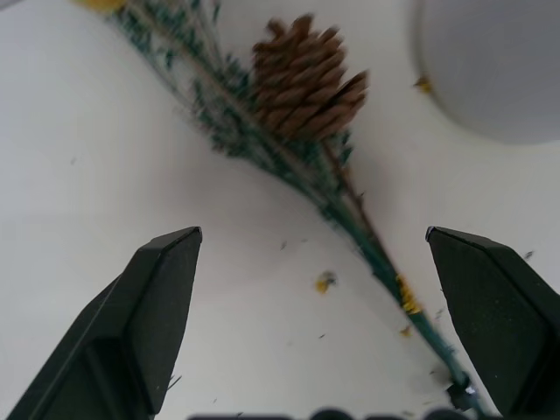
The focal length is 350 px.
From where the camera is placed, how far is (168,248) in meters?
0.079

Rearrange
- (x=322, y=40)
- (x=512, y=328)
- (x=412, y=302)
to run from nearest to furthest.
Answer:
1. (x=512, y=328)
2. (x=322, y=40)
3. (x=412, y=302)

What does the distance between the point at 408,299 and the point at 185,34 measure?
0.446ft

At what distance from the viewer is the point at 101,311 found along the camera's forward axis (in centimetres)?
6.3

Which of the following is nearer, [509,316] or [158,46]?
[509,316]

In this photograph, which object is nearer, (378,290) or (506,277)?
(506,277)

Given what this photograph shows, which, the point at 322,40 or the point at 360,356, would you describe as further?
the point at 360,356

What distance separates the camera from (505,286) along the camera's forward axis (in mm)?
70

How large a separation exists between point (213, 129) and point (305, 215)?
50 mm

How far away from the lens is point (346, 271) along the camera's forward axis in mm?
141

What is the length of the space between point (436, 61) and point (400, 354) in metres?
0.122

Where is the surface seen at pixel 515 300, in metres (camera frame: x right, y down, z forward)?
(0.046, 0.017, 0.067)

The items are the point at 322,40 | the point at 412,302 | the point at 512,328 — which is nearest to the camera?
the point at 512,328

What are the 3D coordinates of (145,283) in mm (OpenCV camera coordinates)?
(-26, 14, 67)

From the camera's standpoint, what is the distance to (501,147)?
5.62 inches

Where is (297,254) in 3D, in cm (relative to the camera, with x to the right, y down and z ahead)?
(0.6, 1.7, 13.9)

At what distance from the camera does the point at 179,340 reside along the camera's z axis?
8.4 centimetres

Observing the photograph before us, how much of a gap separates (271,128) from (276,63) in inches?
0.85

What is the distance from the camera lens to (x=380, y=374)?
14.4 cm

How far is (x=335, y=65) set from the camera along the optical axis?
0.365 feet

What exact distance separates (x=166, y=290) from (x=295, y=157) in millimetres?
75

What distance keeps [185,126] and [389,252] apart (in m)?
0.097

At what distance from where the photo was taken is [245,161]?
13.7 cm
